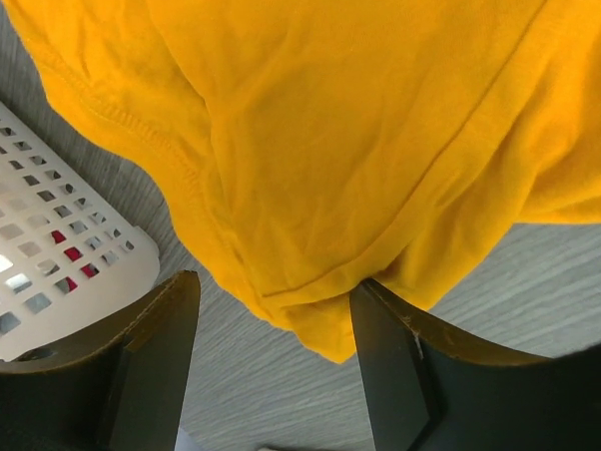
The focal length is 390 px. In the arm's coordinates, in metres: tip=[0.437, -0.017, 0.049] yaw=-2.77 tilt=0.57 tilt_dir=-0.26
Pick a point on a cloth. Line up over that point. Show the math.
Cloth: at (331, 140)
Where the gripper would land: (276, 277)
Gap right in the picture ≈ 0.014 m
Gap up in the picture ≈ 0.052 m
Picture right, in the arm's axes = (cos(yaw), sin(yaw)) = (cos(-2.77), sin(-2.77)) = (-0.932, -0.363)
Picture up, in the arm's axes = (-sin(yaw), cos(yaw)) = (0.363, -0.932)
Move = gap right × picture right + gap up × picture up = 0.014 × (-0.932, -0.363) + 0.052 × (0.363, -0.932) = (0.006, -0.054) m
Target = tip + move = (0.437, -0.017) + (0.006, -0.054) = (0.443, -0.071) m
Length of the move = √(0.006² + (-0.054)²) = 0.054 m
Lined up to begin with (within 0.02 m)? 0.054 ≥ 0.02, so no
